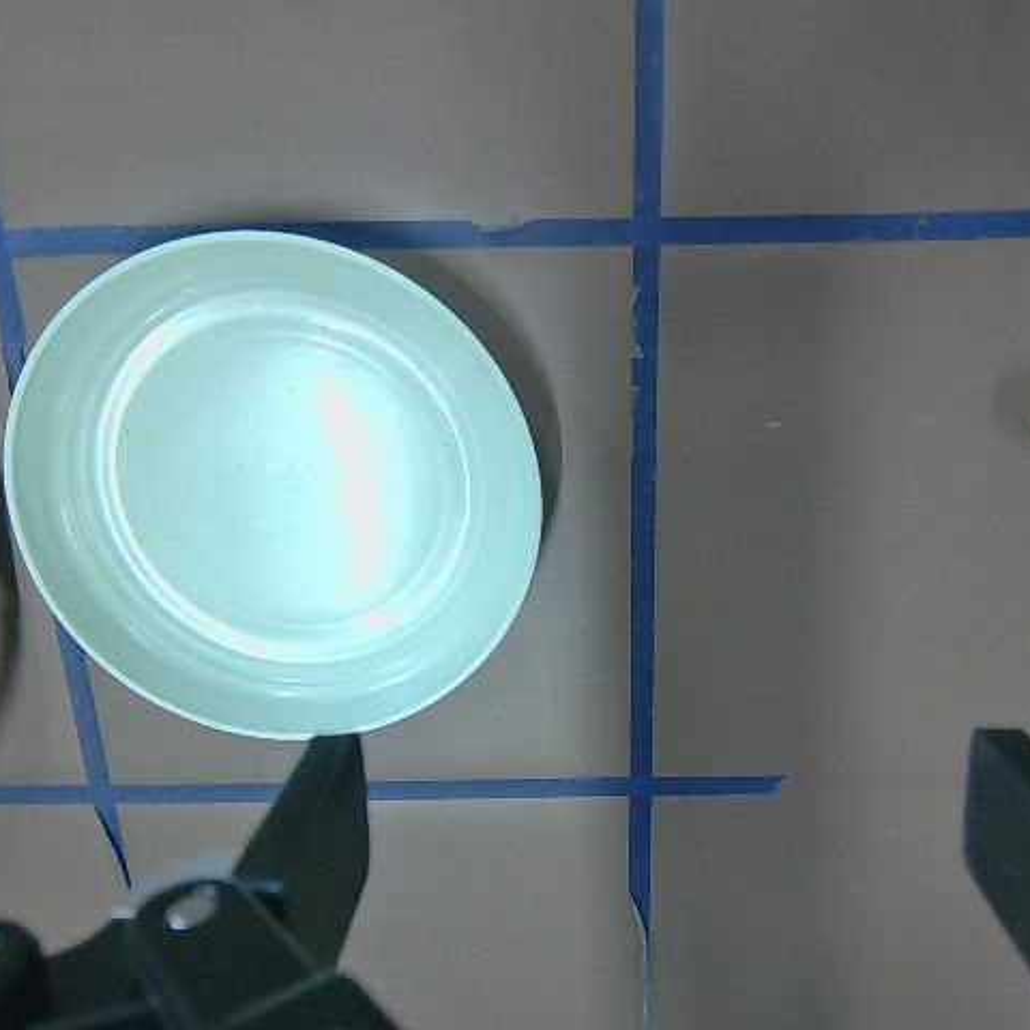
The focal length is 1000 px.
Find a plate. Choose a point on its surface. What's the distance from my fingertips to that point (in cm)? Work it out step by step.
Where the fingertips would meet: pixel (663, 755), depth ≈ 15.9 cm
Plate: pixel (271, 481), depth ≈ 38.6 cm
Forward = object depth - fingertip depth = 38.6 - 15.9 = 22.7 cm
Right of the fingertips ≈ -13.5 cm
Down from the fingertips ≈ -5.0 cm
Straight-line distance = √(forward² + right² + down²) = √(22.7² + (-13.5)² + (-5.0)²) = 26.9 cm
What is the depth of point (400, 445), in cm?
38.1
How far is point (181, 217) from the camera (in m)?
0.360
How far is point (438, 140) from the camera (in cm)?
35.2
